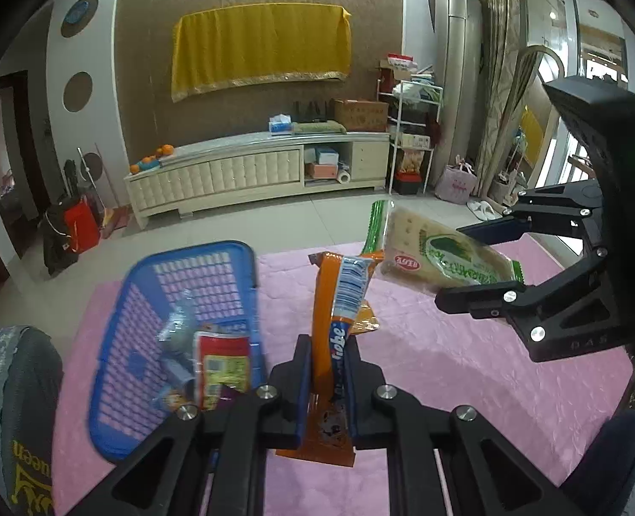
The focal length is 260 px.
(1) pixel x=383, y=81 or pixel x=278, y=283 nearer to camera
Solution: pixel x=278, y=283
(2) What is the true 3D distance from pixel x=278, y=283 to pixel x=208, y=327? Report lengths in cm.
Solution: 15.9 cm
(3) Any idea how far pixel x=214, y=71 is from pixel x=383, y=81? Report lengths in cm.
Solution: 105.9 cm
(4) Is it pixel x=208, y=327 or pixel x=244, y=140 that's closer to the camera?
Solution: pixel x=208, y=327
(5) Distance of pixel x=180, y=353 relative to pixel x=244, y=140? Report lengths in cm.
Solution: 137.1 cm
